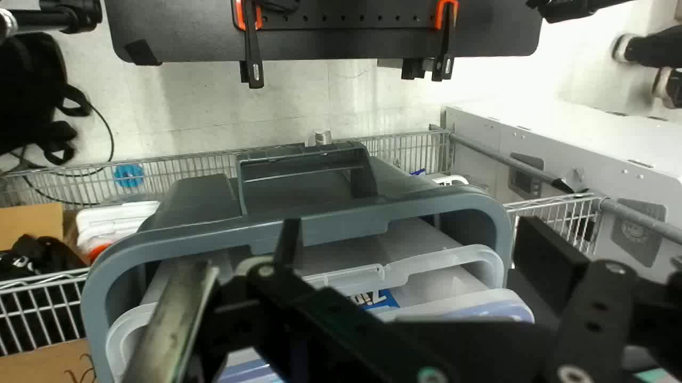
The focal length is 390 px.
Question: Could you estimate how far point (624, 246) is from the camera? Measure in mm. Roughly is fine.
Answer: 813 millimeters

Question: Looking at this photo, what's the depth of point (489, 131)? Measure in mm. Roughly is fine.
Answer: 1170 millimeters

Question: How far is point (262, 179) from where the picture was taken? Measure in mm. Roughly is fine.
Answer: 414 millimeters

